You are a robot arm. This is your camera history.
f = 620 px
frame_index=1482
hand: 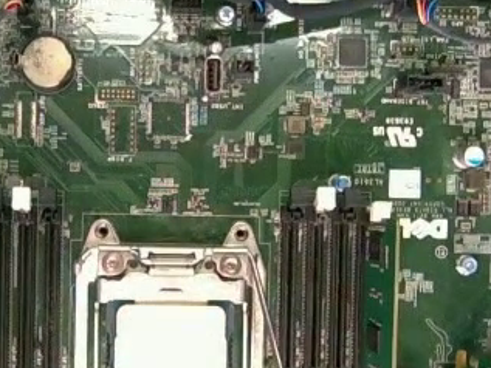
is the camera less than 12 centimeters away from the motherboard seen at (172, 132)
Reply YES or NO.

NO

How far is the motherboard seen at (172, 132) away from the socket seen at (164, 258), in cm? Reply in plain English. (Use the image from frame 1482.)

Around 5.1 centimeters.

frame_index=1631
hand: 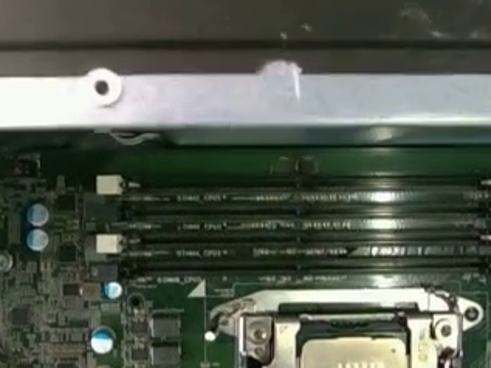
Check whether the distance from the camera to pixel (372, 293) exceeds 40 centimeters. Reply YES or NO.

NO

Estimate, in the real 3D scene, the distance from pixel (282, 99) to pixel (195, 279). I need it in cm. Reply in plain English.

The distance is about 15.6 centimeters.

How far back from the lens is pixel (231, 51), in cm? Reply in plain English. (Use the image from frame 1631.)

Close to 8.0 centimeters.

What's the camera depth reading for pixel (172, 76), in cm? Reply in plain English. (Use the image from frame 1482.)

24.9 centimeters, roughly.

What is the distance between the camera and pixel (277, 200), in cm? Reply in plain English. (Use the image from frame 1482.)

Close to 25.5 centimeters.

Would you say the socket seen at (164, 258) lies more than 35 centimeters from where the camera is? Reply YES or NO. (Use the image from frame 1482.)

NO

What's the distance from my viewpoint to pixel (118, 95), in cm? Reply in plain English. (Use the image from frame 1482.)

Roughly 24.5 centimeters.

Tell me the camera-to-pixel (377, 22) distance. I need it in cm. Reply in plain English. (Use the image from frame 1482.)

It's about 26.4 centimeters away.

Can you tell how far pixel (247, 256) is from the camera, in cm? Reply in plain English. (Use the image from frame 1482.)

Depth: 24.7 centimeters.

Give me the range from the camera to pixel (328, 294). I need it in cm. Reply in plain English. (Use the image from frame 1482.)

Somewhere near 25.2 centimeters.

